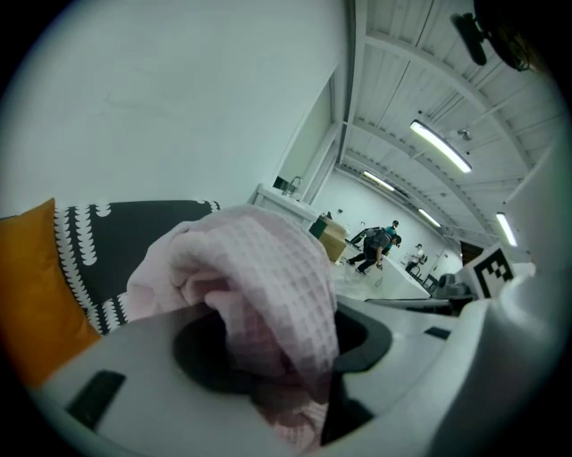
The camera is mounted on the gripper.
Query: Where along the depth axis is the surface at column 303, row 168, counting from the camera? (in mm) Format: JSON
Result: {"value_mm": 2231}
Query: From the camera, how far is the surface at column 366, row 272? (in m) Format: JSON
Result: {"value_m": 2.899}
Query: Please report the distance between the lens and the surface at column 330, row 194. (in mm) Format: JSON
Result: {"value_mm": 4359}
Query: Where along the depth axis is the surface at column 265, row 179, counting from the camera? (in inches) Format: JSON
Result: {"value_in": 40.7}
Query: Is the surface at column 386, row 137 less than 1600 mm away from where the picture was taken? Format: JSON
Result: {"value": false}
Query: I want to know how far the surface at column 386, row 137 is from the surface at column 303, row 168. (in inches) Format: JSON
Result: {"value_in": 73.1}
